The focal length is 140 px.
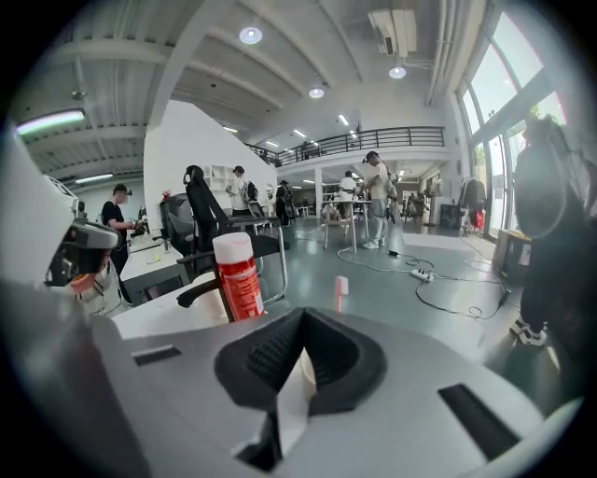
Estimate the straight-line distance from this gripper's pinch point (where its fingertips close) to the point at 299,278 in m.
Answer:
1.35

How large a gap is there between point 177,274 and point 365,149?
20.854 ft

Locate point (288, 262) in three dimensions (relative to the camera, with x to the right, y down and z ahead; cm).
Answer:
(-21.0, 33.1, 182.5)

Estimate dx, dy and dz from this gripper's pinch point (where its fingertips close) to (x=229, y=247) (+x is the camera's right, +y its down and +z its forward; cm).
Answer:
(-10.1, -3.8, 8.0)

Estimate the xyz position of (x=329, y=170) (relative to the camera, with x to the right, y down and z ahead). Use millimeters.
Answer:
(1168, -3135, 6119)

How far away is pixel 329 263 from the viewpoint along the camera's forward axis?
1721 millimetres

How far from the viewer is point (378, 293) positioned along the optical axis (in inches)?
41.74

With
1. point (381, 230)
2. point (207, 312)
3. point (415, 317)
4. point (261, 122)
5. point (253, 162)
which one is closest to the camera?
point (207, 312)

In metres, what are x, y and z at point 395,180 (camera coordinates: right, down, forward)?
(1.396, -0.883, 1.868)

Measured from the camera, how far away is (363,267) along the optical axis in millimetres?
1551

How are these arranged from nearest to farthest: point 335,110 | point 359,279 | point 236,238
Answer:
point 236,238, point 359,279, point 335,110

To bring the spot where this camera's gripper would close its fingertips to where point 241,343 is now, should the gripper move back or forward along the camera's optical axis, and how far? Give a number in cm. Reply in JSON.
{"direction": "back", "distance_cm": 5.1}

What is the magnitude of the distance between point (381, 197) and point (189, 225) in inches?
102.36

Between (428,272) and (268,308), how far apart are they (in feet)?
5.46

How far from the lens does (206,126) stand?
2592mm

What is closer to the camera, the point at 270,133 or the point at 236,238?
the point at 236,238

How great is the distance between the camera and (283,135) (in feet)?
19.92

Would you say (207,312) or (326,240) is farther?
(326,240)

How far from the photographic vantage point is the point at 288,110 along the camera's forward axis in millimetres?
5163

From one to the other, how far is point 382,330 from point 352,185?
4.11m

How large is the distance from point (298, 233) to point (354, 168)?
439.7 centimetres

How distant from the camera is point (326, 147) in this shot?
563.1 centimetres

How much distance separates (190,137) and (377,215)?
165.90 inches

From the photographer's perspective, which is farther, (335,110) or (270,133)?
(270,133)

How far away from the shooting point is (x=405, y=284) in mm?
1126

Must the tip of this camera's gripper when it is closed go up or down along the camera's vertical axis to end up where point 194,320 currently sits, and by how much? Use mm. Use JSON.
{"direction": "down", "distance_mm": 169}

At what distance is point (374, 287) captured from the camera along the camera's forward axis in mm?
1159
